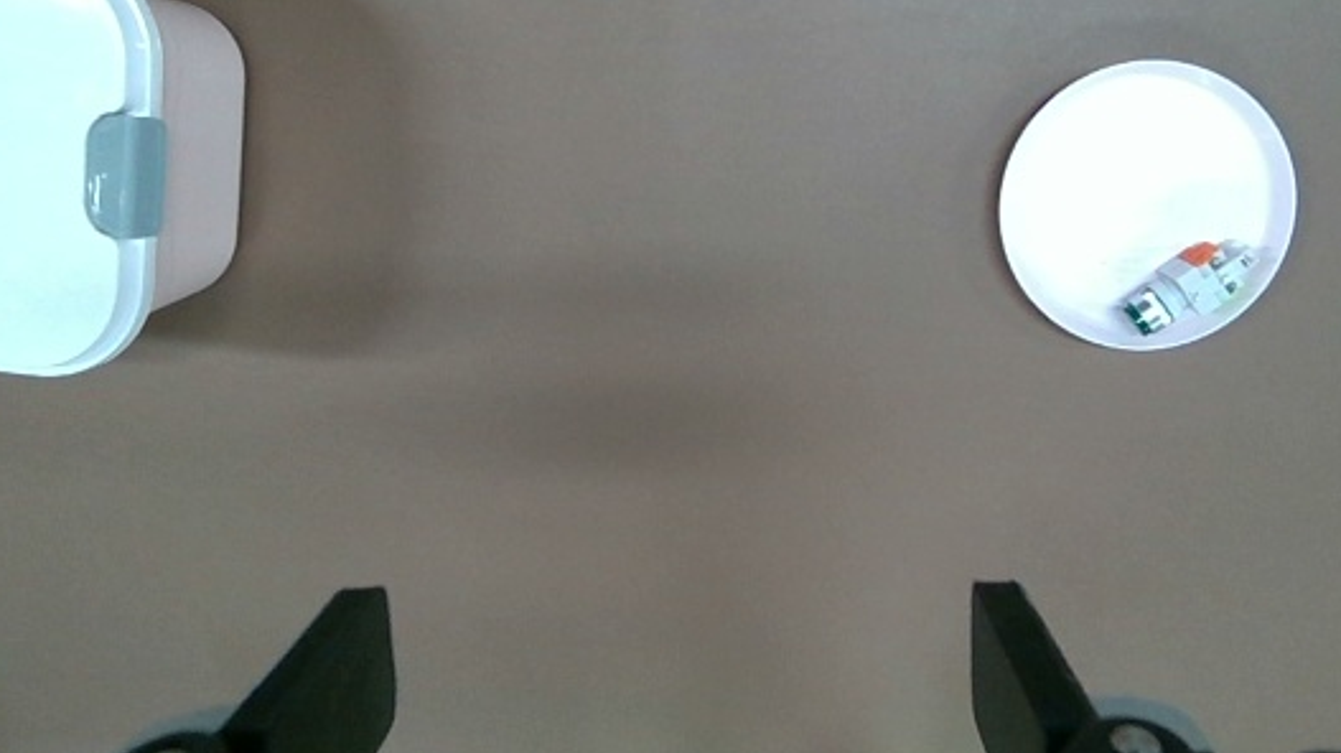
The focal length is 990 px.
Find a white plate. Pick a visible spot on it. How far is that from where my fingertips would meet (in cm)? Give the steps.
Where the fingertips would meet: pixel (681, 604), depth ≈ 16.4 cm
White plate: pixel (1151, 158), depth ≈ 63.0 cm
Forward = object depth - fingertip depth = 63.0 - 16.4 = 46.6 cm
Right of the fingertips ≈ 27.1 cm
Down from the fingertips ≈ -11.5 cm
Total distance = sqrt(forward^2 + right^2 + down^2) = sqrt(46.6^2 + 27.1^2 + (-11.5)^2) = 55.1 cm
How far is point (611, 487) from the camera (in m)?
0.69
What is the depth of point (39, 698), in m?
0.74
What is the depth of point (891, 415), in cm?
66.9
